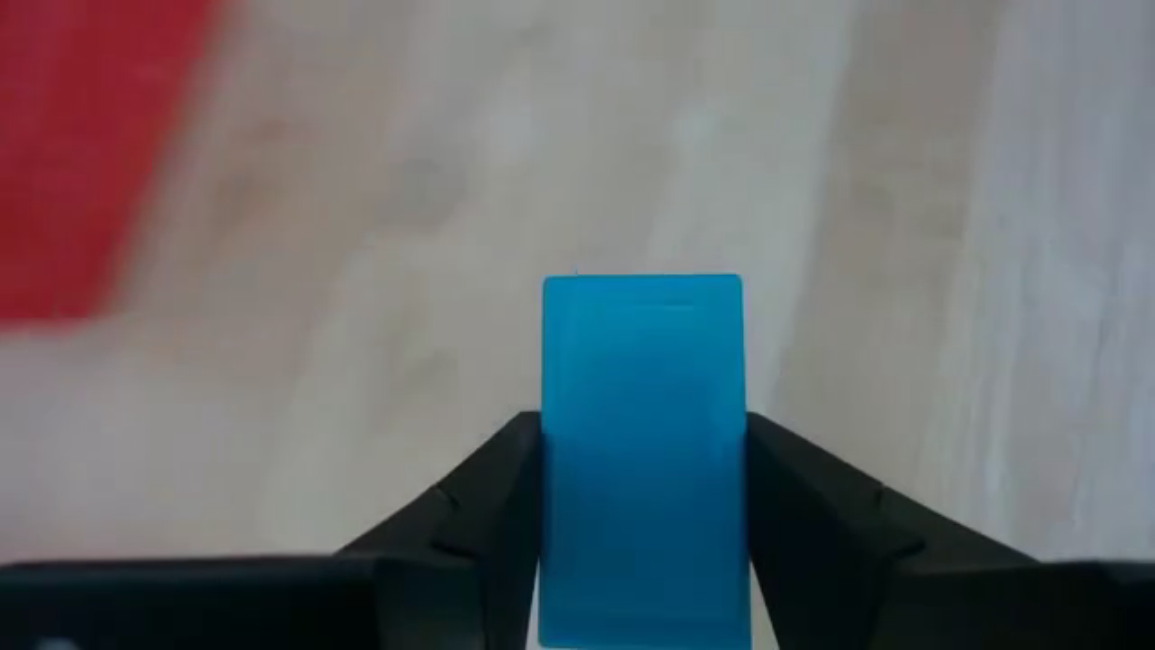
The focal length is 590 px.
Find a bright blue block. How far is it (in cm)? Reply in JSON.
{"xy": [643, 378], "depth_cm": 9.5}
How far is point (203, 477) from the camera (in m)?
0.173
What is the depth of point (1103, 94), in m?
0.187
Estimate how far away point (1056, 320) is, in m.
0.177
